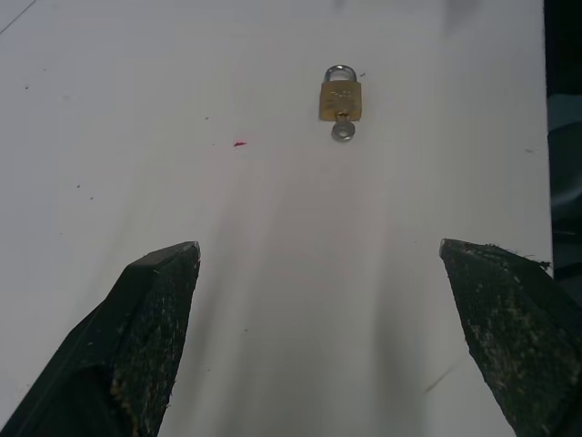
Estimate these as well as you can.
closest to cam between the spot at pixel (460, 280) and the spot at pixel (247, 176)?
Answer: spot at pixel (460, 280)
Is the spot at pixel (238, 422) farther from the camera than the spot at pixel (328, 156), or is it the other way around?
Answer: spot at pixel (328, 156)
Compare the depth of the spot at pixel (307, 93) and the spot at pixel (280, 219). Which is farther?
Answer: spot at pixel (307, 93)
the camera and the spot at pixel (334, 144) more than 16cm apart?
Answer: Yes
